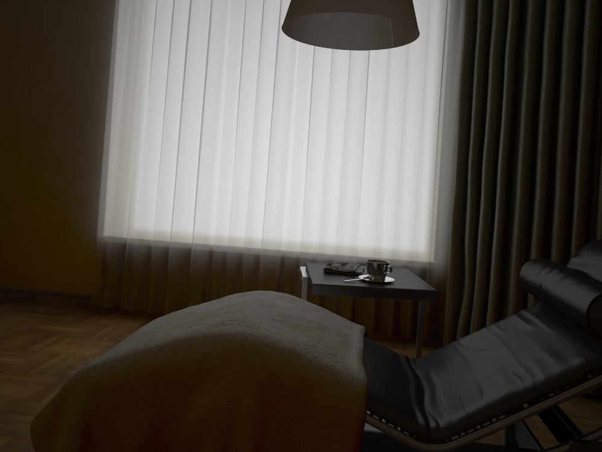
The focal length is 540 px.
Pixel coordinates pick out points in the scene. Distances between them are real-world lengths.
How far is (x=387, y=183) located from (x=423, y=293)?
1145mm

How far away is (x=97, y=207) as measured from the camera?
136 inches

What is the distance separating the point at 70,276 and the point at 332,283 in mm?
2117

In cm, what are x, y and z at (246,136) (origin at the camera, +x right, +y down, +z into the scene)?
(-33, -54, 323)

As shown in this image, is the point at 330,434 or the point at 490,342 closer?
the point at 330,434

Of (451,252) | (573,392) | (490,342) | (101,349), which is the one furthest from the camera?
(451,252)

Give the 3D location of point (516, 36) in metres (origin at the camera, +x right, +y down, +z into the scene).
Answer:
(1.11, -0.97, 2.69)

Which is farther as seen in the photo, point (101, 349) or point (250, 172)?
point (250, 172)

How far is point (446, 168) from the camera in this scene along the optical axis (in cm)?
311

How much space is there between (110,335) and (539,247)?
229cm

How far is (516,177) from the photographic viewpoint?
2774 mm

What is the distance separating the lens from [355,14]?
189 cm

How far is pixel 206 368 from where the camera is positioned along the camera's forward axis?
4.64 feet

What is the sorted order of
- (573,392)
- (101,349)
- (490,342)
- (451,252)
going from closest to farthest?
(573,392)
(490,342)
(101,349)
(451,252)

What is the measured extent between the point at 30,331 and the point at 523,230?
2.65 metres

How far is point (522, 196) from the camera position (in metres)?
2.67

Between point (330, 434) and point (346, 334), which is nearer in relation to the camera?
point (330, 434)

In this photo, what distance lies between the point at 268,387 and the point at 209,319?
307mm

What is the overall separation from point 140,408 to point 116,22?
8.59 feet

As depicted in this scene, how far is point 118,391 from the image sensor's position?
1447mm

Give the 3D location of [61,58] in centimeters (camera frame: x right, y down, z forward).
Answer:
(-155, -108, 340)

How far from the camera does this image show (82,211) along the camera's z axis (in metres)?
3.47

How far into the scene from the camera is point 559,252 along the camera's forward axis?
2.57 m
